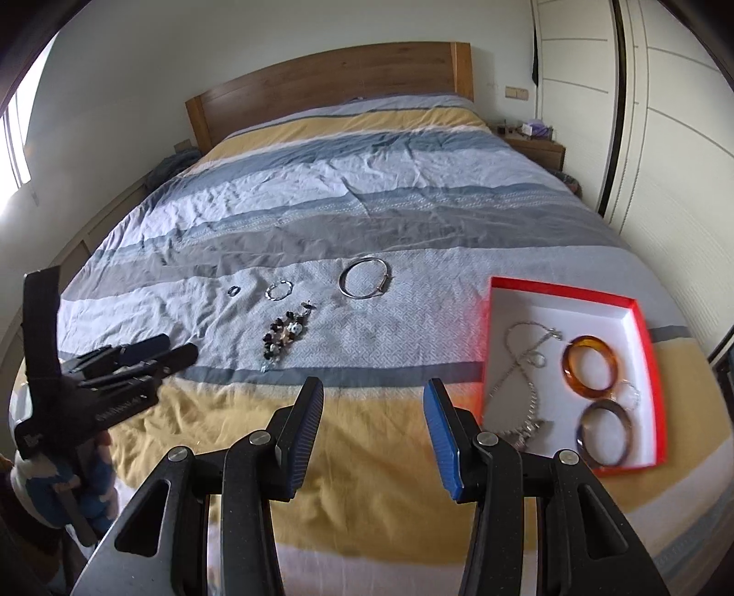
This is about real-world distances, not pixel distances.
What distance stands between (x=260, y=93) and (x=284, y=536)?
198.4cm

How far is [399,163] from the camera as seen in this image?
70.4cm

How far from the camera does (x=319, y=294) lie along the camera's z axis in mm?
364

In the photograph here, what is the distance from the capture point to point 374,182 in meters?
0.616

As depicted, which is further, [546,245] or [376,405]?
[546,245]

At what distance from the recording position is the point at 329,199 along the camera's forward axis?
576 mm

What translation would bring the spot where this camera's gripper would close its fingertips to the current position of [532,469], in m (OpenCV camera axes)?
(0.045, 0.009, -0.066)

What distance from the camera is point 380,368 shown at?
11.06 inches

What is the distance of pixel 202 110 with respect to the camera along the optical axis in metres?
1.274

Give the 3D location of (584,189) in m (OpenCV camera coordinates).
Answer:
(1.138, -0.665, 1.105)

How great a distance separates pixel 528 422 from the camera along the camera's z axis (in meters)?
0.217

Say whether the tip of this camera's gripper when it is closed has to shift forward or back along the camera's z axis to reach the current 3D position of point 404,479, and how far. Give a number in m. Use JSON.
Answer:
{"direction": "forward", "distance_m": 0.076}

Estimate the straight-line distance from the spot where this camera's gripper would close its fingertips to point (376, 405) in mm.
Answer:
136

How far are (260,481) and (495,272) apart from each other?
356mm

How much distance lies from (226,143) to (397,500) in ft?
5.526

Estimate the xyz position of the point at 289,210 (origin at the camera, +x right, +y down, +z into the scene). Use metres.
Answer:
(-0.184, -0.223, 0.573)

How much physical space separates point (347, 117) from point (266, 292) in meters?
1.194

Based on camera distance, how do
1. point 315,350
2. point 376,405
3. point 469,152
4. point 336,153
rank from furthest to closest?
point 336,153 → point 469,152 → point 315,350 → point 376,405

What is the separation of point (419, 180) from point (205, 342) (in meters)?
0.546

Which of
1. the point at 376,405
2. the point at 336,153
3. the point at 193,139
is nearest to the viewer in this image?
the point at 376,405

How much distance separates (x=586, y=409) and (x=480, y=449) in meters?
0.227

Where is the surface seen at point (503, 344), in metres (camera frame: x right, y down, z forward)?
(0.139, 0.035, 0.279)

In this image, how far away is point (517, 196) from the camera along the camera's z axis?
50.7cm

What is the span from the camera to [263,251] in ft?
1.522

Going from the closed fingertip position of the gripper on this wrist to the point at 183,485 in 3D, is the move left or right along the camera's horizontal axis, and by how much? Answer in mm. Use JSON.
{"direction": "left", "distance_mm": 51}

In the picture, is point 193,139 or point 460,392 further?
point 193,139

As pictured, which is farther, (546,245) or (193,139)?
(193,139)
